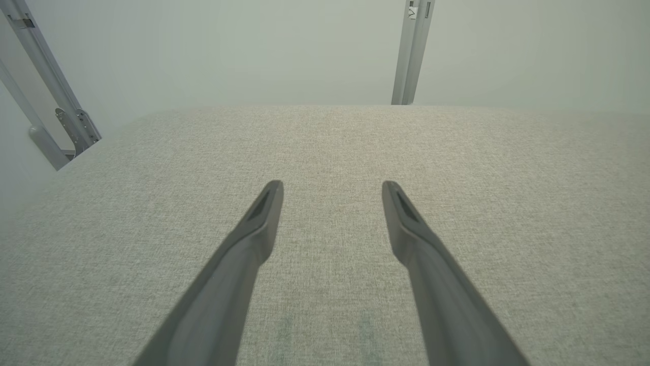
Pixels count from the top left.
Input: Camera distance of pixel column 577, row 317, in centimetres?
Output: about 14.3 centimeters
Input: Would you say pixel column 452, row 270 lies more than 9 centimeters from where the camera is? Return a boolean.
Output: false
Input: How far does the camera sit from pixel column 153, row 74, in centimetres?
Output: about 62.7 centimeters
Input: Which is closer: pixel column 513, row 279, pixel column 63, row 57?
Output: pixel column 513, row 279
Input: Pixel column 391, row 266 vs pixel column 159, row 30: is the first one nearer the camera? Return a boolean.
Output: true
